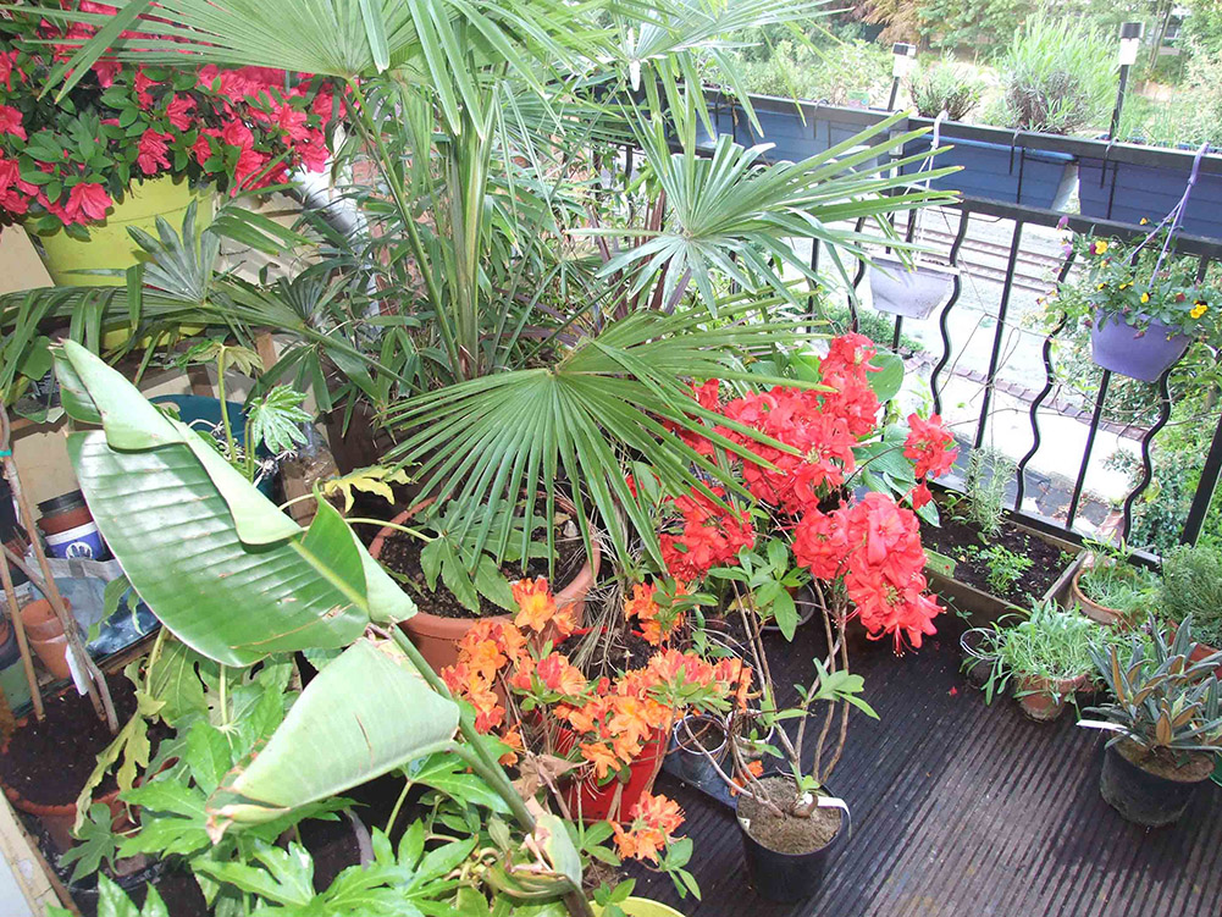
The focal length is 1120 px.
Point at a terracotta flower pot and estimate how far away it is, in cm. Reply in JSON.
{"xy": [454, 629], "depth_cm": 200.9}
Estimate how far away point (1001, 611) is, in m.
2.594
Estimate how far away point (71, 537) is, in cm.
211.6
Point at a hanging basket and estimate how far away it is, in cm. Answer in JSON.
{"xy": [910, 286], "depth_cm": 269.2}
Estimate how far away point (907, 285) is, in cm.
268.1
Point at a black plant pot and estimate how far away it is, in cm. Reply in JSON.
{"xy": [1144, 791], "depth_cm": 219.1}
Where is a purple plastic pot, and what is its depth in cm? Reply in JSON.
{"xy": [1135, 347], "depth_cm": 249.9}
